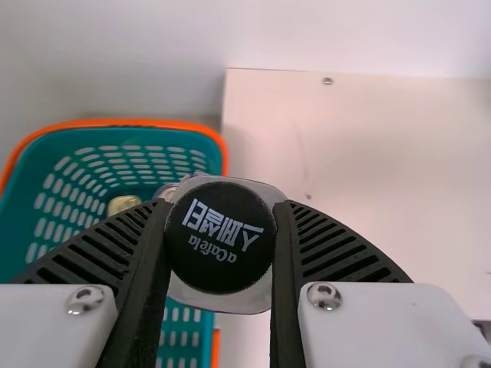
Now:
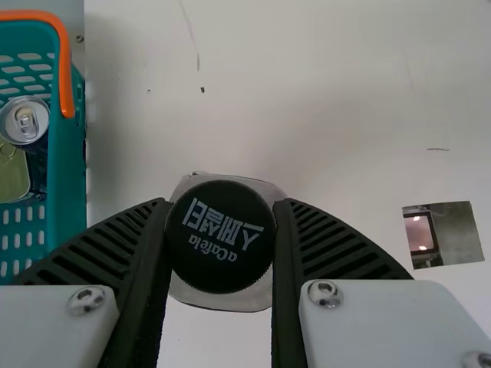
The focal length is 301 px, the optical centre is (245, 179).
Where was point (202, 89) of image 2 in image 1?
[307, 195]
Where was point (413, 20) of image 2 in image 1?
[473, 163]
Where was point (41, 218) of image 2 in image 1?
hidden
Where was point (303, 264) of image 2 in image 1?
on the gripper
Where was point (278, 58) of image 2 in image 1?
[366, 179]
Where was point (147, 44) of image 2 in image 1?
[266, 153]
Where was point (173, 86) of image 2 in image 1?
[284, 189]
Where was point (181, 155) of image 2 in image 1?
hidden
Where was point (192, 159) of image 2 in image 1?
hidden
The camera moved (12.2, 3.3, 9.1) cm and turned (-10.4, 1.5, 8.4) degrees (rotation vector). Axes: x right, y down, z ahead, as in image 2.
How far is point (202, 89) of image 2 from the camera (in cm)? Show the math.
In image 1: (307, 195)
Lens distortion: small
Without the rotation = (307, 195) rotated by (10.4, -1.5, -8.4) degrees = (297, 132)
Shift in x = 297 - 202 = 95 px
Pixels from centre = 297 - 245 = 52 px
Depth = (focal length * move right - pixels from centre * move ahead) / shift = (301 * 12.2 - 52 * 9.1) / 95 = (3672.2 - 473.2) / 95 = 3199 / 95 = 33.7 cm
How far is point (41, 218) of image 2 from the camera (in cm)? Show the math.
In image 1: hidden, so can't triangulate
Estimated depth ~ 32.5 cm
